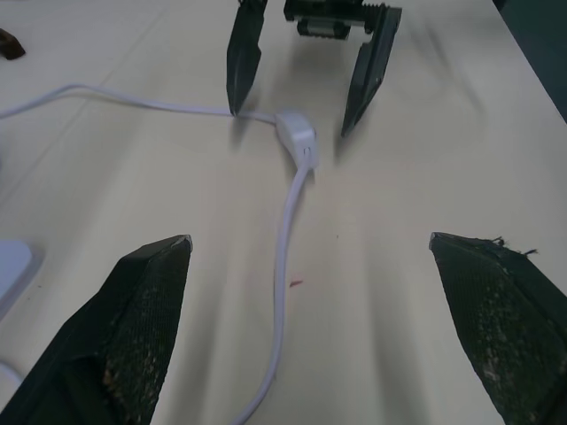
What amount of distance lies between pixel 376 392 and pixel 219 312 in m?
0.079

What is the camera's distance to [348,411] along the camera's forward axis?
139mm

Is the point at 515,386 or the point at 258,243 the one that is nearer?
the point at 515,386

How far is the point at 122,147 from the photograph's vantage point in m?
0.261

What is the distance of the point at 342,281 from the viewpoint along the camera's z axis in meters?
0.175

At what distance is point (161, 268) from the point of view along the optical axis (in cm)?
7.9

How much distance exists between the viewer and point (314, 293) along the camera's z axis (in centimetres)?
17.2

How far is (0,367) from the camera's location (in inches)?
6.35

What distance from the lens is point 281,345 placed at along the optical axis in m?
0.158

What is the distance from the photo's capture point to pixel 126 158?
25.2 cm

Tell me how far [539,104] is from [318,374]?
0.770ft

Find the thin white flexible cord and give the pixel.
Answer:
(281, 267)

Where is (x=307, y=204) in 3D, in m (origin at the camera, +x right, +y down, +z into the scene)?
(0.014, -0.005, 0.207)

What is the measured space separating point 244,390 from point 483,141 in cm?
20.4

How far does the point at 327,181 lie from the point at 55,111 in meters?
0.258

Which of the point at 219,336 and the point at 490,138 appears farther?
the point at 490,138

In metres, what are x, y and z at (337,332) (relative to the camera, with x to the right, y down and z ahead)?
(0.025, 0.054, 0.159)

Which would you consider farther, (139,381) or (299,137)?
(299,137)
